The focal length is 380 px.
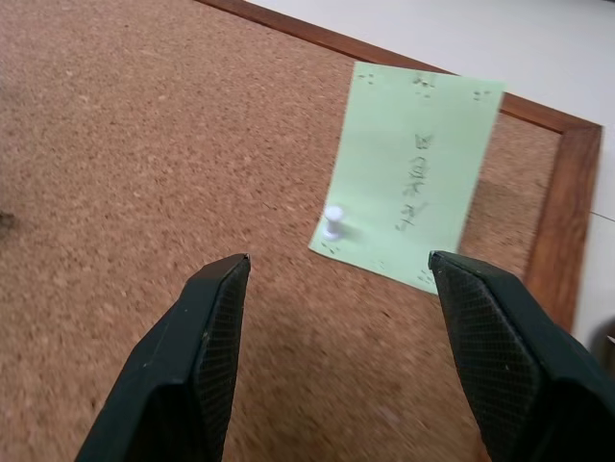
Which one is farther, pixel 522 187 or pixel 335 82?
pixel 335 82

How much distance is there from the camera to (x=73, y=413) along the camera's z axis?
0.10 m

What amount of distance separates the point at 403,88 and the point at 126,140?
0.12 meters

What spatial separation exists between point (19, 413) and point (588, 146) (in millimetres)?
248

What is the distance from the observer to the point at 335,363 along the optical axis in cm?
11.2

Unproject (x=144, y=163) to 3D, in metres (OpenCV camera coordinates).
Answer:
(-0.066, -0.028, 0.157)

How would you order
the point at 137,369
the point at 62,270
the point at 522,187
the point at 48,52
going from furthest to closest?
the point at 48,52
the point at 522,187
the point at 62,270
the point at 137,369

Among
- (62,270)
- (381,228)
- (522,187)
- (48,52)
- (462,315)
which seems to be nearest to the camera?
(462,315)

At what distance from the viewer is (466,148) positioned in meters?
0.13

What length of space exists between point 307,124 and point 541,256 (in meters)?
0.11

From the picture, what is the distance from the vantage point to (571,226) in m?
0.15

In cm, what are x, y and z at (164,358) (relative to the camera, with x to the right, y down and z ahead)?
(-2.3, 2.2, 6.3)

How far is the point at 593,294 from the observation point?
0.15m

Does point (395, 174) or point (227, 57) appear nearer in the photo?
point (395, 174)

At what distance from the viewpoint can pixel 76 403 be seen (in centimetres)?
10.0

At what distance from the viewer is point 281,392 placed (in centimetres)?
10.6

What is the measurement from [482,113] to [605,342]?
8.7 cm

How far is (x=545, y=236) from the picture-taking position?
0.481 feet

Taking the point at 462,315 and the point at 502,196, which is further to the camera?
the point at 502,196

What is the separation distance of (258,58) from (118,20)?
0.315 ft

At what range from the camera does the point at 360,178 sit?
145 mm

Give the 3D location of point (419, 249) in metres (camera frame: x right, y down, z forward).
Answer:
(0.043, 0.007, 0.141)

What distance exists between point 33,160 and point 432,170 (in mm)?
159
